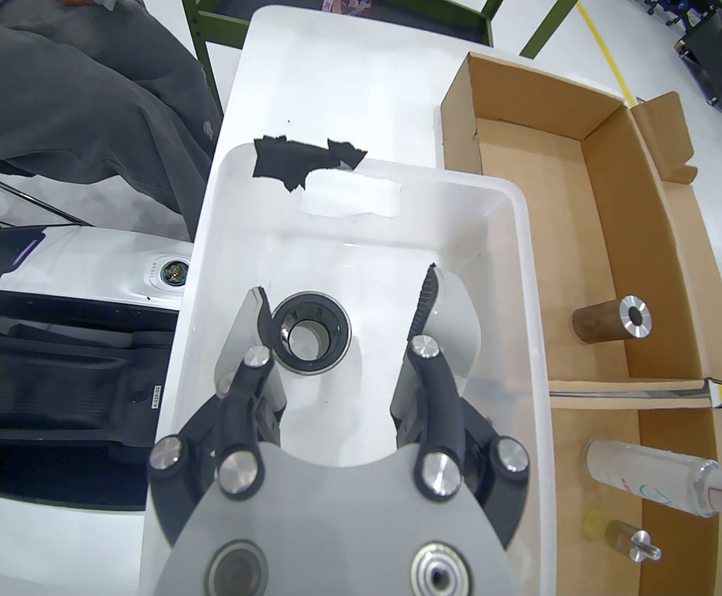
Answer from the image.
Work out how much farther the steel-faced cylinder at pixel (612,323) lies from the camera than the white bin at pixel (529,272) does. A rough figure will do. 60 mm
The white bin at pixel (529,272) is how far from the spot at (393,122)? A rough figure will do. 241 mm
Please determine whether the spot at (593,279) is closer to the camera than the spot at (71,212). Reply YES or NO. YES
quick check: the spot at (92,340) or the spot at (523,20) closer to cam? The spot at (92,340)
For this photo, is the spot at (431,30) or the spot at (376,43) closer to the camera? The spot at (376,43)
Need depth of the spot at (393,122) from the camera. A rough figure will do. 310 mm
